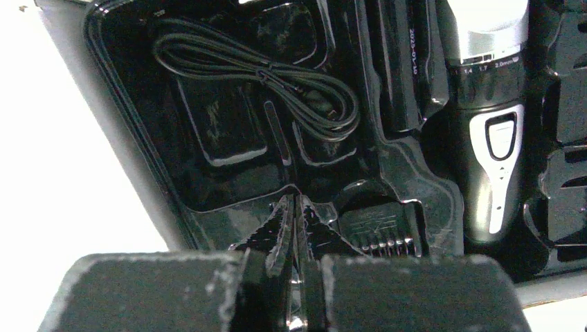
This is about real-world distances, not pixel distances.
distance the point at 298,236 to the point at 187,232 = 3 inches.
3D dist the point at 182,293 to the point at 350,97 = 5 inches.
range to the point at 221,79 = 6 inches.
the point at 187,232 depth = 6 inches.
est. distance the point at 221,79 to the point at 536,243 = 8 inches.
